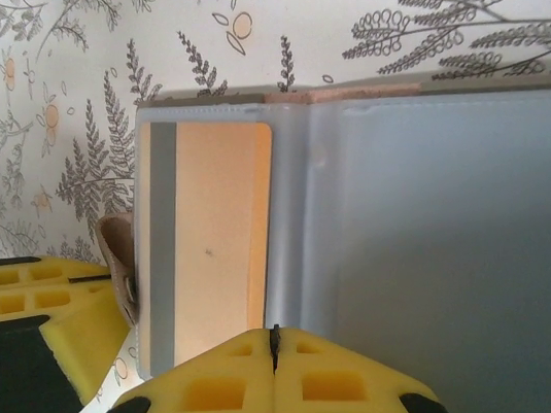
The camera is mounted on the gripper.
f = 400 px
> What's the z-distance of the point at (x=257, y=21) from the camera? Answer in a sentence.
Its depth is about 110 mm.
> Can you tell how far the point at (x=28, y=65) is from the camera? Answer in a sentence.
The point at (x=28, y=65) sits about 202 mm away.
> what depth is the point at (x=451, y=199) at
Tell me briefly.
About 80 mm.
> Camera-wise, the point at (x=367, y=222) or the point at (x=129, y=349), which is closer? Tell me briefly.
The point at (x=367, y=222), by the look of it.
